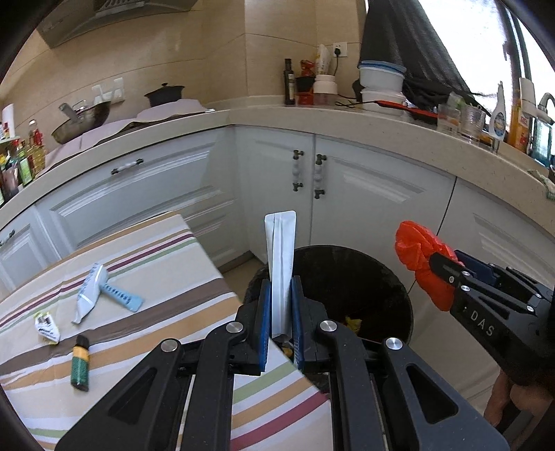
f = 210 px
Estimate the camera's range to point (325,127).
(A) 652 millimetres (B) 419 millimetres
(B) 419 millimetres
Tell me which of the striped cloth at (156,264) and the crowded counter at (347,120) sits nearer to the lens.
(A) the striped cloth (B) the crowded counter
(A) the striped cloth
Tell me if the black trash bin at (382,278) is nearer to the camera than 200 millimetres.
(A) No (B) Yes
(A) No
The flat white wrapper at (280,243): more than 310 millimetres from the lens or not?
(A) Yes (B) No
(B) No
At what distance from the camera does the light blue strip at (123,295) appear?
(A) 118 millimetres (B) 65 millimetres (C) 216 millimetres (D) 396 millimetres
(C) 216 millimetres
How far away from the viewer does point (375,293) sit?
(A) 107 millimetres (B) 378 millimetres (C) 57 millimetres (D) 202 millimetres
(B) 378 millimetres
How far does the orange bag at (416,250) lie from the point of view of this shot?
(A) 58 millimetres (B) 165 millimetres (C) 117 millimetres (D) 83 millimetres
(B) 165 millimetres
